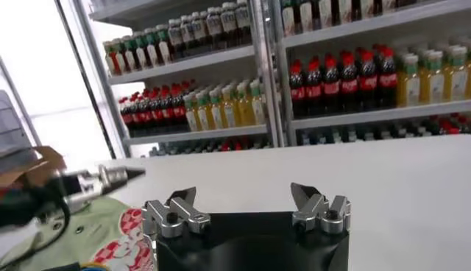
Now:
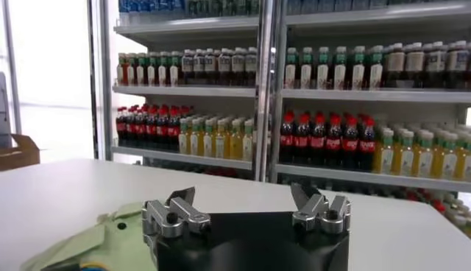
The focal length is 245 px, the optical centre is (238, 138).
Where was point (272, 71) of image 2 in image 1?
[268, 20]
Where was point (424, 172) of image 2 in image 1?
[458, 94]
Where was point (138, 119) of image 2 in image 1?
[142, 107]
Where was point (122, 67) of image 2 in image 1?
[110, 56]
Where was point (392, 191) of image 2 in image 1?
[422, 121]
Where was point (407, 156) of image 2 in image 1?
[436, 81]
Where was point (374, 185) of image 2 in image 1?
[402, 120]
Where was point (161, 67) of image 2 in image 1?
[149, 46]
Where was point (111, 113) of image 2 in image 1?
[116, 105]
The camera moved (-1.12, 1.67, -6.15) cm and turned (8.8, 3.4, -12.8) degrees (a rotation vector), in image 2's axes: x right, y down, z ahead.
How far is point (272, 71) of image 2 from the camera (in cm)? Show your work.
In image 1: (268, 20)
Lens distortion: small
Without the rotation = (268, 20) rotated by (-8.8, -3.4, 12.8) degrees = (272, 71)
Shift in x = 272 - 272 = 0 px, too small to triangulate
Depth ≈ 107.4 cm
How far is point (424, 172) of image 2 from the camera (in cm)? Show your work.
In image 1: (458, 94)
Lens distortion: small
Without the rotation = (458, 94) rotated by (-8.8, -3.4, 12.8) degrees = (433, 179)
Shift in x = 433 - 424 = 9 px, too small to triangulate
Depth ≈ 101.1 cm
